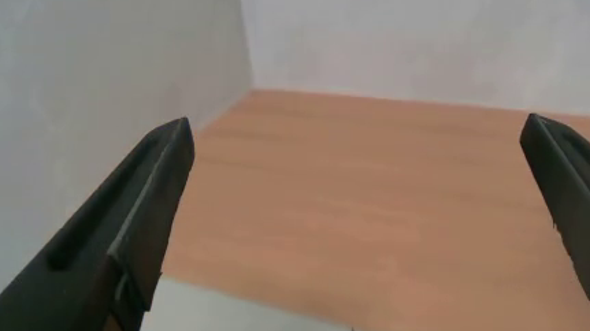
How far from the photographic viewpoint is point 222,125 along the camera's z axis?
0.941 metres

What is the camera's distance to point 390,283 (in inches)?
20.73

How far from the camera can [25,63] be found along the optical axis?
0.621m

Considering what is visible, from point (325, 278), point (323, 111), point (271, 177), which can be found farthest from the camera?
point (323, 111)

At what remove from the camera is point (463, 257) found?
54.8cm

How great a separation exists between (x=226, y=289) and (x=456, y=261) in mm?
285

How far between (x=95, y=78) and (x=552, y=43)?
81.8 centimetres

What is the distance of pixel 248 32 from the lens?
1.068 m

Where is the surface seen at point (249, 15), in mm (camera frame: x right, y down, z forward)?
(-103, -352, 1041)

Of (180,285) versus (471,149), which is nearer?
(180,285)

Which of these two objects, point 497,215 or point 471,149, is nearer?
point 497,215

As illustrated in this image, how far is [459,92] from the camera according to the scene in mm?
929

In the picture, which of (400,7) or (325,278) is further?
(400,7)

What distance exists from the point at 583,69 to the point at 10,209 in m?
0.991

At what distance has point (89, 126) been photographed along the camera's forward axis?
2.427 ft

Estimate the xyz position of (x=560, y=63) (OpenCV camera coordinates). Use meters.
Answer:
(0.516, -0.198, 0.815)

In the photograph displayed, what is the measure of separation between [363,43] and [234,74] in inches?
12.22

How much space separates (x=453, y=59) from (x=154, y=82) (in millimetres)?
598

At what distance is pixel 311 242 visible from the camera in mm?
602

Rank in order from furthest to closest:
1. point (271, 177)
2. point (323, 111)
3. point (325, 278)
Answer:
point (323, 111), point (271, 177), point (325, 278)

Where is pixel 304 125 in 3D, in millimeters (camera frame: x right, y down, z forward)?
(22, -84, 909)

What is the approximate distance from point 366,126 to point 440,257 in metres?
0.383

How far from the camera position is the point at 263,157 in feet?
2.651
